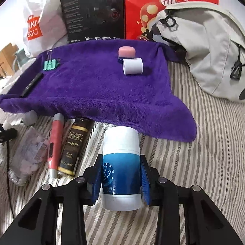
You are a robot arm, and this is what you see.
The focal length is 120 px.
Question: how far apart the pink pen at (55, 143) and pixel (153, 57)
[cm] Round it. Don't use digits.
Answer: twenty-four centimetres

Question: Can you tell me which is farther away, the pink pen at (55, 143) or pixel (153, 57)?
Answer: pixel (153, 57)

Question: How far is pixel (39, 90) from the dark bar at (74, 149) (cm)? Round it. Don't use digits.
Answer: seventeen centimetres

Question: i need the depth for pixel (77, 51)
[cm] Round it. Don't use digits.
Answer: twenty-five centimetres

Question: Compute the depth of pixel (124, 116) in camera coordinates. [cm] Round it. Don't use digits.
Answer: thirteen centimetres

Question: Tell me whether pixel (39, 90) is closer to the camera than the dark bar at (74, 149). Answer yes or no.
Answer: no

Question: Tell which is farther away: pixel (161, 105) or pixel (203, 87).
Answer: pixel (203, 87)

